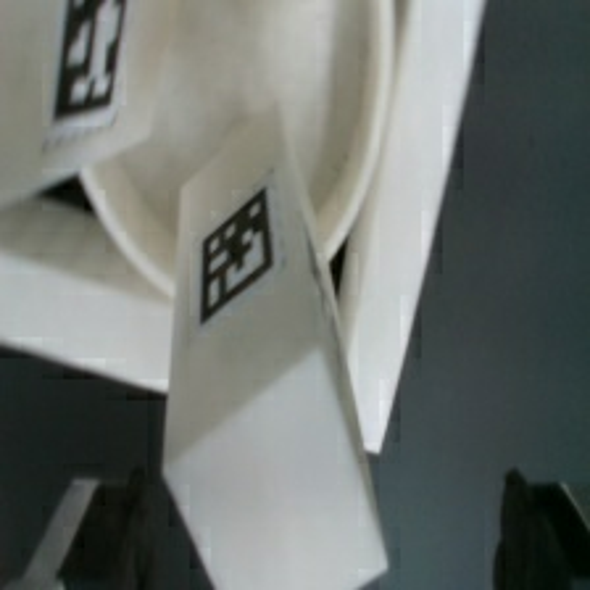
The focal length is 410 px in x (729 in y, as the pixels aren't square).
Estimate depth: the tagged leg block near x=259, y=370. (in cm) Roughly is fine.
Answer: 8 cm
How much distance separates the camera from pixel x=528, y=233? (in cm) Roughly is fine.
Answer: 17 cm
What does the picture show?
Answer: A close, slightly blurry view of white parts, two of them with black-and-white square markers, between the fingers of a gripper.
how far pixel x=343, y=146 from the tagged leg block near x=259, y=370
(in cm) Roughly is fine.
Answer: 7 cm
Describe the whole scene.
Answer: White parts sit over a plain dark grey surface, including a round, rimmed piece and flat-sided pieces around it. Two of the white pieces carry square black-and-white printed markers. Dark gripper fingers show at the bottom left and bottom right edges.
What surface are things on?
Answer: A plain dark grey surface
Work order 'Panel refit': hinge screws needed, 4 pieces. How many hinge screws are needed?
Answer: The work order calls for 4 pieces.
Pixel x=343, y=146: less than 30 cm from camera?
Answer: yes
